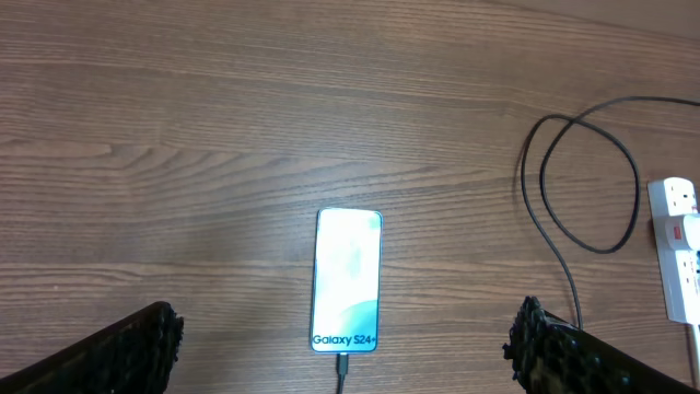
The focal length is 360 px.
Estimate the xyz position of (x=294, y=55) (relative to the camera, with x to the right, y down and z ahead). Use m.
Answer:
(-0.069, -0.176, 0.437)

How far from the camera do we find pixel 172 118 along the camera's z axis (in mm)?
392

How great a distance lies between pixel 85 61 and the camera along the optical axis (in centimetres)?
38.0

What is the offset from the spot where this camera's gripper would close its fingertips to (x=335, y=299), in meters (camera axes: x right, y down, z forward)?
(-0.016, 0.079, 0.301)

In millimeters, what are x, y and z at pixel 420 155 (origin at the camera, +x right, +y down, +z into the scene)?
(89, -54, 456)

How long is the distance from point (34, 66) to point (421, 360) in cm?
53.2

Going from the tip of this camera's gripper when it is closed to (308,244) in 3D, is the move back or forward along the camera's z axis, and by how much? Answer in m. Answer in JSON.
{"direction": "forward", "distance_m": 0.310}

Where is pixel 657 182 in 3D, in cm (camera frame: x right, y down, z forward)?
(45.6, -2.3, 52.1)

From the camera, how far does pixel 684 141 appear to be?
1.867 feet

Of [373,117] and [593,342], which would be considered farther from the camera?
[373,117]

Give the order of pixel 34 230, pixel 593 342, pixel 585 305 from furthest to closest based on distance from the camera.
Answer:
pixel 585 305, pixel 34 230, pixel 593 342

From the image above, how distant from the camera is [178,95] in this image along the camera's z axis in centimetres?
39.7

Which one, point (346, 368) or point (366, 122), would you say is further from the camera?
point (366, 122)

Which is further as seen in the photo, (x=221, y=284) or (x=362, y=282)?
(x=362, y=282)

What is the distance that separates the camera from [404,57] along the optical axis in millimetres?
473

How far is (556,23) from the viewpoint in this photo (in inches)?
21.43

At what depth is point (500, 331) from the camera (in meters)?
0.45

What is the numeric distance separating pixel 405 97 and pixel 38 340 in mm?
471

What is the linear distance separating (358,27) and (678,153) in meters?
0.55

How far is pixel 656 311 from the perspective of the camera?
20.00 inches

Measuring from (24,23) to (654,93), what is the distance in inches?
33.90

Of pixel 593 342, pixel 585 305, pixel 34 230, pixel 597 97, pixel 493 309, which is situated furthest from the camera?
pixel 597 97

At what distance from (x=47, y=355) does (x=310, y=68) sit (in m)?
0.40

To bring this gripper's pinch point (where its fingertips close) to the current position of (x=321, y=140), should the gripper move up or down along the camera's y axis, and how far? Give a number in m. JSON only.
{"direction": "up", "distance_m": 0.102}

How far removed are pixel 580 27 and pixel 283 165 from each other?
0.52 meters

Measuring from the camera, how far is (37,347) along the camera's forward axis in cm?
33.3

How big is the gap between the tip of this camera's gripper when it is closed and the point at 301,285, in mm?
313
